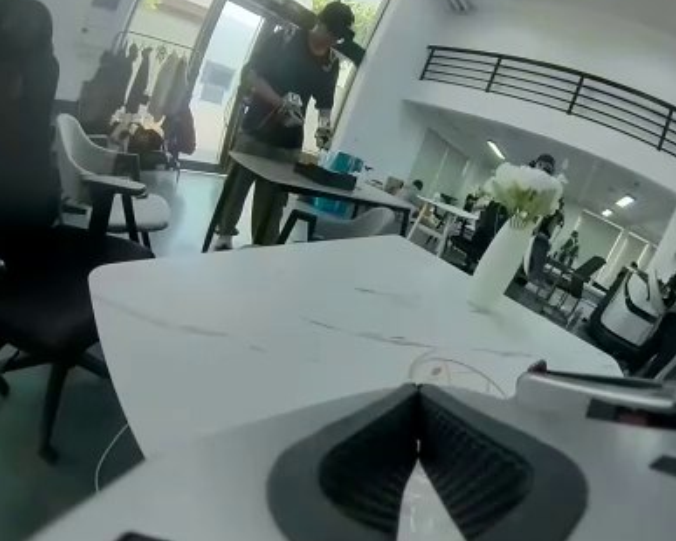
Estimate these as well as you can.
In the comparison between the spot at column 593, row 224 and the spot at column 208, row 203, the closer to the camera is the spot at column 208, row 203.
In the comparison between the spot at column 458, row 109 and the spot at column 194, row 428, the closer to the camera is the spot at column 194, row 428.
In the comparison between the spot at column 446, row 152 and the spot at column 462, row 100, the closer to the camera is the spot at column 462, row 100.
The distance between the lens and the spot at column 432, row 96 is 13.0ft.
